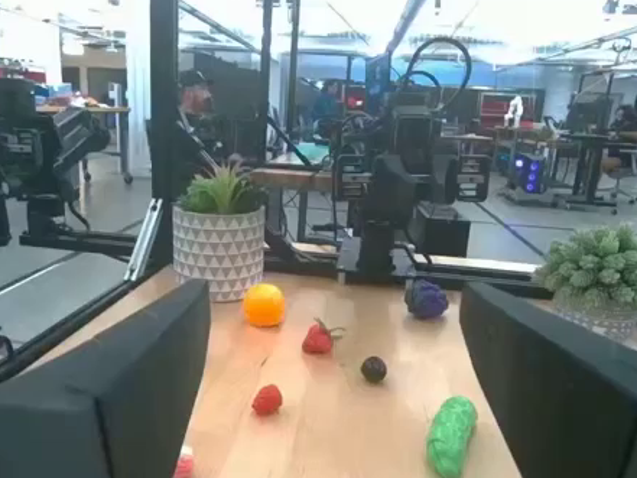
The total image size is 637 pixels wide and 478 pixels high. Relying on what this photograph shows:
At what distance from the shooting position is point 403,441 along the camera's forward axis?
1.308ft

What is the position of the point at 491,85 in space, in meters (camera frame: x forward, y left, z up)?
(4.876, -1.774, 1.574)

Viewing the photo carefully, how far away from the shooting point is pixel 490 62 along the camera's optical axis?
4.813 m

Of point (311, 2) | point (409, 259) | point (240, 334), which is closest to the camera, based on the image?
point (240, 334)

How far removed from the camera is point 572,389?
0.074m

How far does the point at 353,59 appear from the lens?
4.567 meters

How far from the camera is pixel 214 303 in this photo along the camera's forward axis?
644 millimetres

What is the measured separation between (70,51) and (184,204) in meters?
5.192

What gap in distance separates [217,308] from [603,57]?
538.0 centimetres

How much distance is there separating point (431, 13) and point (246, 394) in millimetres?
5060

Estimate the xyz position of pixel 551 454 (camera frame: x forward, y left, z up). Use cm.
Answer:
(8.0, -3.9, -3.6)

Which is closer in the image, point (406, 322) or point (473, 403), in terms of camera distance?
point (473, 403)

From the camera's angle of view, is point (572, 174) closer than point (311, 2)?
No

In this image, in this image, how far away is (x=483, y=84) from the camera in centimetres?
487.1

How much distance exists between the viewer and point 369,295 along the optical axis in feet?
2.350

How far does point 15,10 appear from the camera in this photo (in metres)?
4.452

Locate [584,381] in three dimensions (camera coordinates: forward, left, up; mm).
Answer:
(72, -39, -21)

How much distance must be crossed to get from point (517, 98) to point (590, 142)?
0.866 metres

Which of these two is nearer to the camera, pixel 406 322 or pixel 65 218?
pixel 406 322

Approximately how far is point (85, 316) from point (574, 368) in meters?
0.596

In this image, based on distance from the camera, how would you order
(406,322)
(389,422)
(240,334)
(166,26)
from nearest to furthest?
1. (389,422)
2. (240,334)
3. (406,322)
4. (166,26)

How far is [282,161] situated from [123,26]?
3.745 m

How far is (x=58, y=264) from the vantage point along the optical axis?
3102 millimetres
